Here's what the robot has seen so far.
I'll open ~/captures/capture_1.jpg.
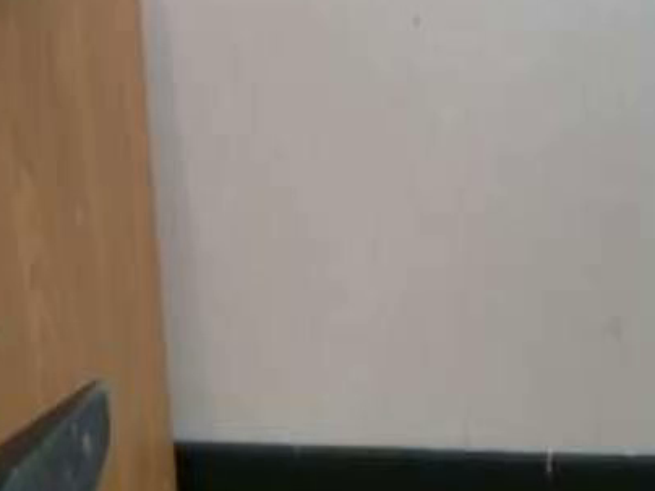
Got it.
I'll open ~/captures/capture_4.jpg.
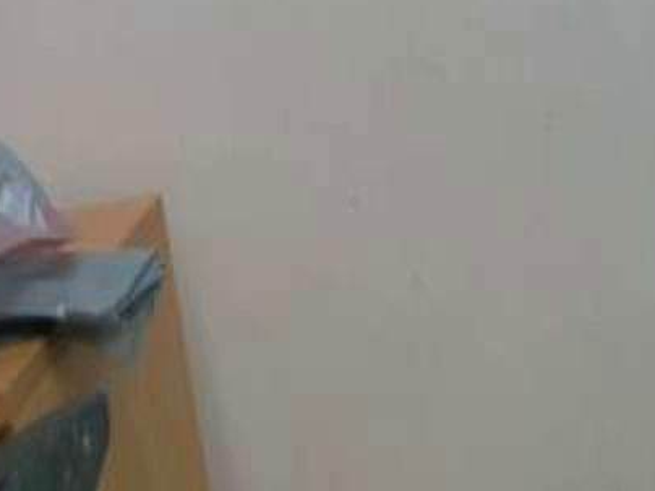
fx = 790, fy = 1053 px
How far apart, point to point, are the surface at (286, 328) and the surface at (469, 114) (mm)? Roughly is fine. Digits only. 219
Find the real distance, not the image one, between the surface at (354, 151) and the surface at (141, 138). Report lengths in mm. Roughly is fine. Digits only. 183
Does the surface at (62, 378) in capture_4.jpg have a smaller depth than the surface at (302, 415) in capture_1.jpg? yes
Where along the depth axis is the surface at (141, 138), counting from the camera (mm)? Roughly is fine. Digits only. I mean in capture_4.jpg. 700
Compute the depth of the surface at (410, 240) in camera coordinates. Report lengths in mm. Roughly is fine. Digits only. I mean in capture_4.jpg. 712
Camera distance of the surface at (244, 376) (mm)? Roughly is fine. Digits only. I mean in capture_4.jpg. 745
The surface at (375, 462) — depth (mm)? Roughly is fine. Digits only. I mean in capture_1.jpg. 738
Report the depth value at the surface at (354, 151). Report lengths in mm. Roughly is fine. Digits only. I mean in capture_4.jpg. 697
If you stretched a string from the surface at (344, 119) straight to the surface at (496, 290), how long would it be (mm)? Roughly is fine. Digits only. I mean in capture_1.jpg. 173
